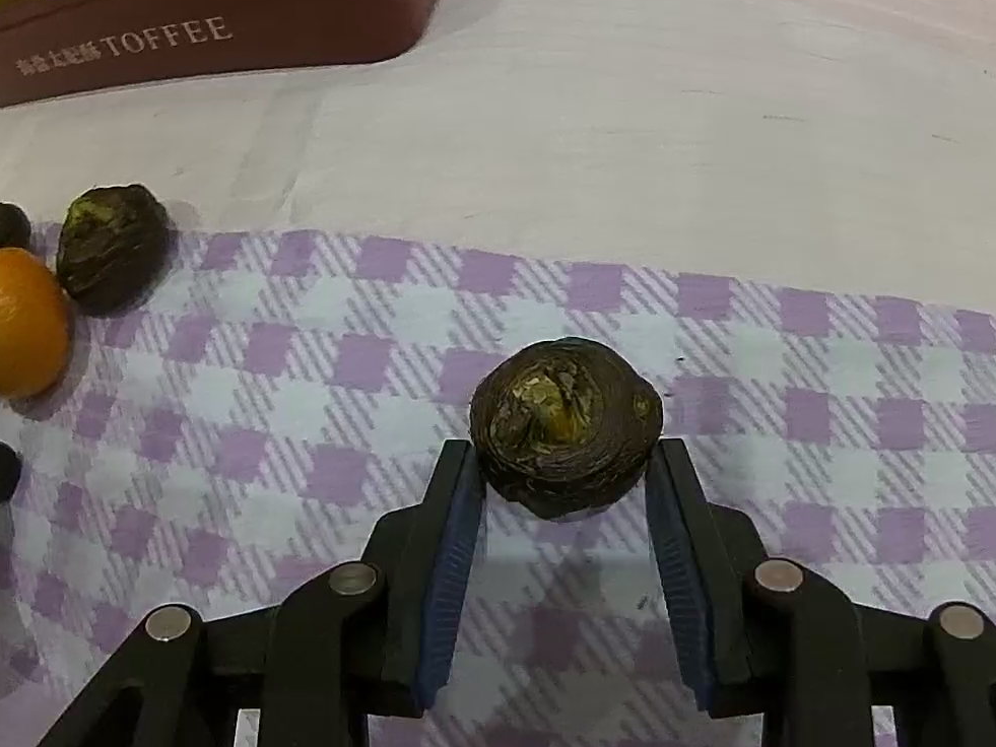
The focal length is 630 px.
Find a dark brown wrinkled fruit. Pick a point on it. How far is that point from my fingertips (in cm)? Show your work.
Where the fingertips would meet: pixel (568, 473), depth ≈ 12.9 cm
Dark brown wrinkled fruit: pixel (563, 419), depth ≈ 11.2 cm
Ahead = object depth − fingertip depth = 11.2 − 12.9 = -1.7 cm
Right of the fingertips ≈ -0.1 cm
Down from the fingertips ≈ -1.5 cm
Total distance = √(ahead² + right² + down²) = √((-1.7)² + (-0.1)² + (-1.5)²) = 2.3 cm
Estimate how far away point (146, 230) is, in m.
0.142
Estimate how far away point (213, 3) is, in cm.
16.1
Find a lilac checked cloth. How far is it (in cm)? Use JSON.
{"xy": [213, 452], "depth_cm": 13.0}
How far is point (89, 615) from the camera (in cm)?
10.9
